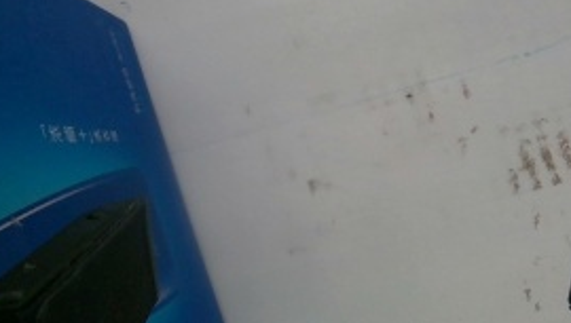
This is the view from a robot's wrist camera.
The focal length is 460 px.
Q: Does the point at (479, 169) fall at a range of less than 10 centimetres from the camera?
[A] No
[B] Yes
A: A
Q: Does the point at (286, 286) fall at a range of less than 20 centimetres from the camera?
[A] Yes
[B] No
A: B
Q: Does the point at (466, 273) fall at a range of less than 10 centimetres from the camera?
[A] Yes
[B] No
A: B
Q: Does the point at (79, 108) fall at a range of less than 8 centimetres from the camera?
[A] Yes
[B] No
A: B
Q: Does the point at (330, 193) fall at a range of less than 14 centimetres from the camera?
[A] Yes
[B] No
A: B
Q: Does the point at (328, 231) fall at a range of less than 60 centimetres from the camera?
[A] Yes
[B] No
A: A
